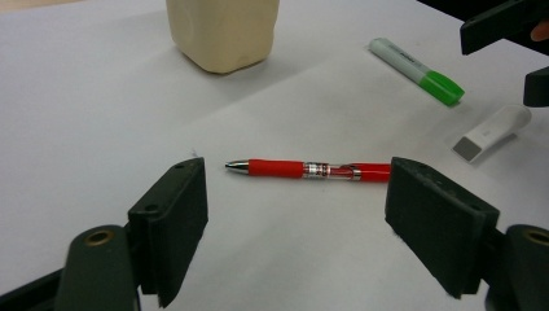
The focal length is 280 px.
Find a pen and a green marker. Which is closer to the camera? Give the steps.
Pen: at (360, 171), depth ≈ 20.6 cm
Green marker: at (431, 80), depth ≈ 29.9 cm
Depths: 20.6 < 29.9
Answer: pen
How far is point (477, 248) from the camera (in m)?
0.066
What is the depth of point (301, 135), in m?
0.235
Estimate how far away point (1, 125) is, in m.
0.199
